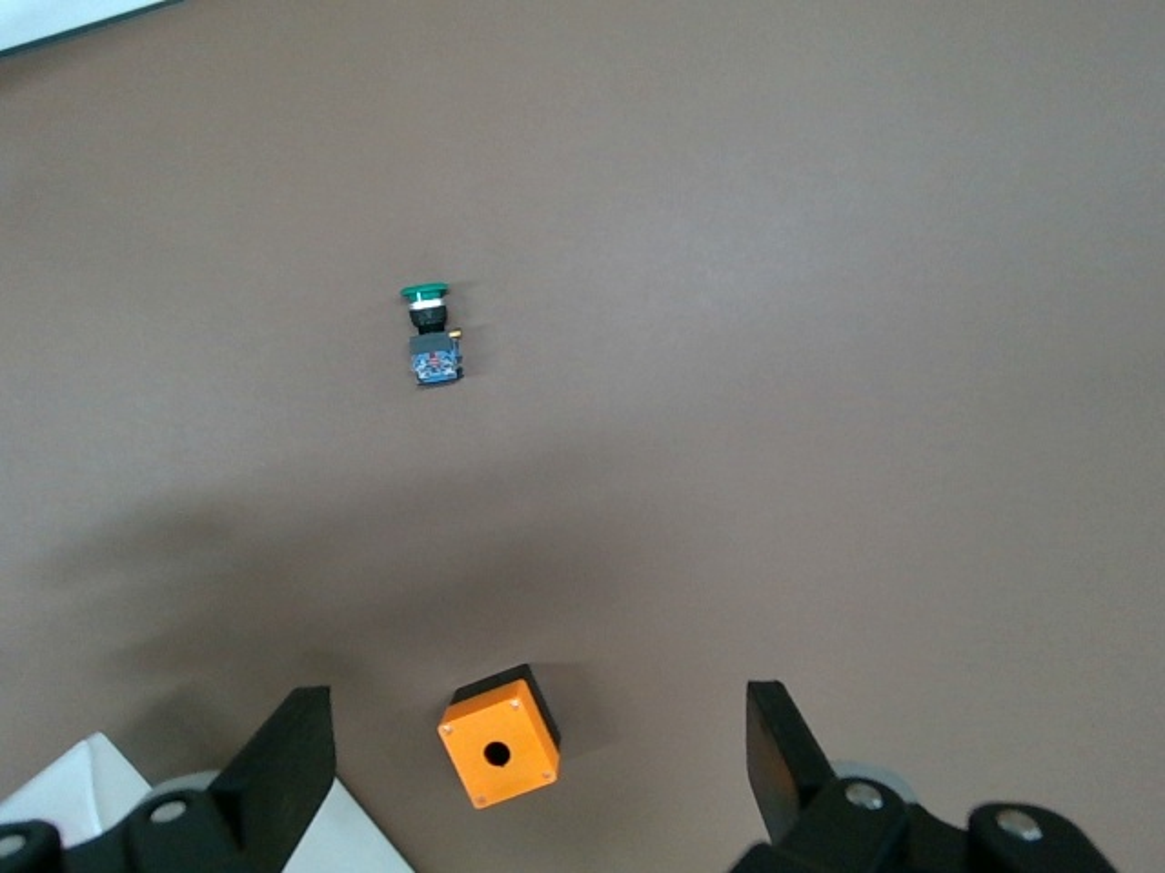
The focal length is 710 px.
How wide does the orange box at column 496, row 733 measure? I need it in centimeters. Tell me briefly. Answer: I'd put it at 9.0 centimeters.
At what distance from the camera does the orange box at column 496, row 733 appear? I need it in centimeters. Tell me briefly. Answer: The camera is 55.8 centimeters from the orange box at column 496, row 733.
